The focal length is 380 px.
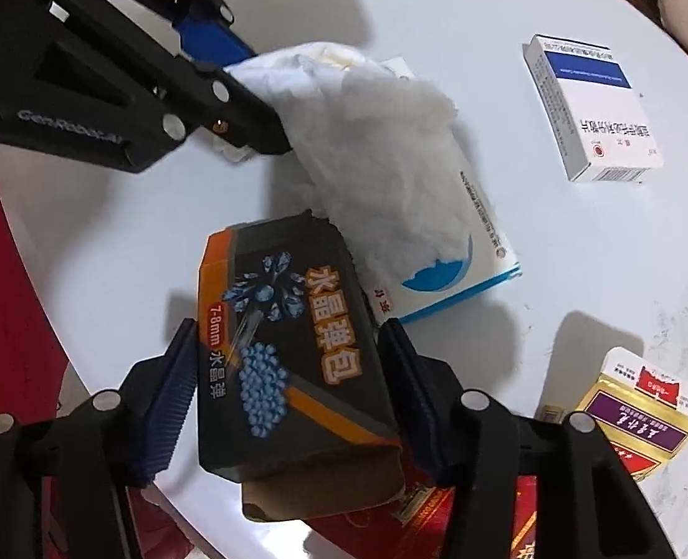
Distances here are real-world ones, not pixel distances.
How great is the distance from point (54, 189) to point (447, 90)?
0.228m

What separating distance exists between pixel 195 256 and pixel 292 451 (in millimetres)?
108

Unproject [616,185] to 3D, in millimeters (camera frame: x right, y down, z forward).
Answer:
(150, -44, 165)

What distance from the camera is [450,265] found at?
0.447 ft

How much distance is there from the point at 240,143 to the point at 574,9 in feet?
0.884

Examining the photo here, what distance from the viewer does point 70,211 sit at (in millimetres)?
168

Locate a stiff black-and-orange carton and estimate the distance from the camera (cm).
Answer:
(286,350), 10.0 cm

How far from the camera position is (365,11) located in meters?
0.189

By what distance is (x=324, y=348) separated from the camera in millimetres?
99

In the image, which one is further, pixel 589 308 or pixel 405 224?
pixel 589 308

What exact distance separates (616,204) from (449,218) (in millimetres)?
118

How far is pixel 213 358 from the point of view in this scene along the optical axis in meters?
0.101

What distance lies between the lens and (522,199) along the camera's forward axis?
16.4 centimetres

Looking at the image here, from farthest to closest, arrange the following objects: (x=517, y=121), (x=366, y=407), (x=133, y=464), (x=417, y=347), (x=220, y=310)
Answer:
(x=517, y=121) → (x=417, y=347) → (x=220, y=310) → (x=366, y=407) → (x=133, y=464)

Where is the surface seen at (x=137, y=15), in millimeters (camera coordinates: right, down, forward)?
(-145, -189, 197)

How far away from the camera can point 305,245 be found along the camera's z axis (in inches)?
4.83

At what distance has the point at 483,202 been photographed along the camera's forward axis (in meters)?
0.143

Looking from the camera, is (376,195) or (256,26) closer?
(376,195)

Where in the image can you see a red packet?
(425, 530)
